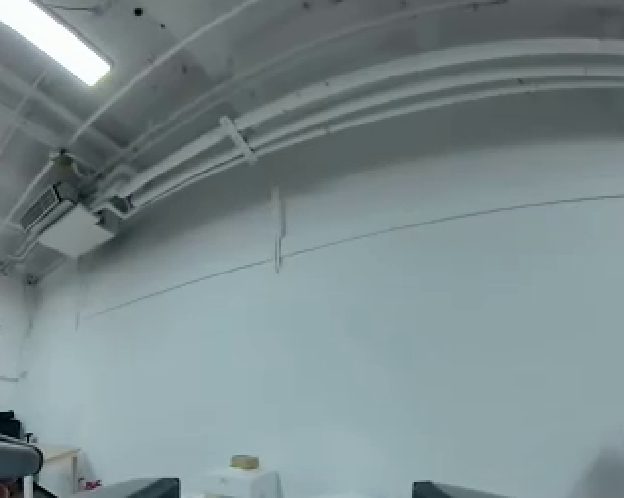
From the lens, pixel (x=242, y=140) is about 6 ft away.
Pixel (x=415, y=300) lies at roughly 5 ft from the camera.
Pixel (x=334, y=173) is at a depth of 7 ft.
